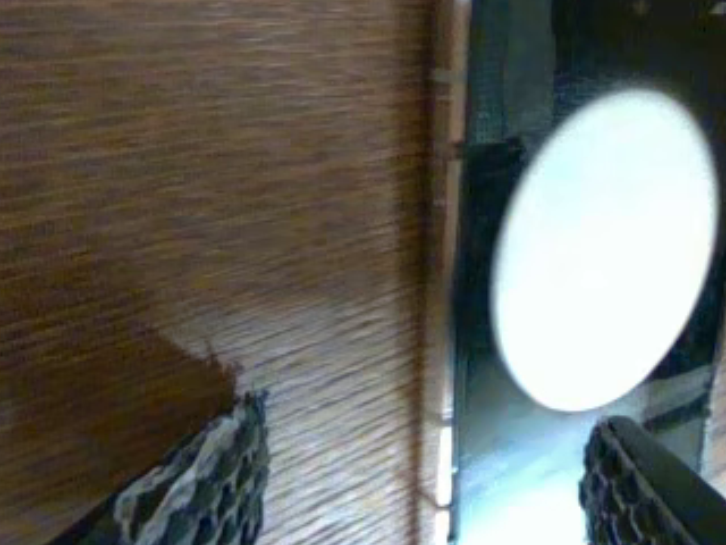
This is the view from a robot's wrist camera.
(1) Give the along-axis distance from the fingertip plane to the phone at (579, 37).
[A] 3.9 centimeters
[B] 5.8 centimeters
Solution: A
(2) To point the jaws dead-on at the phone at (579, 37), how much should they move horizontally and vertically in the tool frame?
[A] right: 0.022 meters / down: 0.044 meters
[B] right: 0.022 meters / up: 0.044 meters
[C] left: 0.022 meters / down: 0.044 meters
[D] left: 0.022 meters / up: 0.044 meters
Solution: B
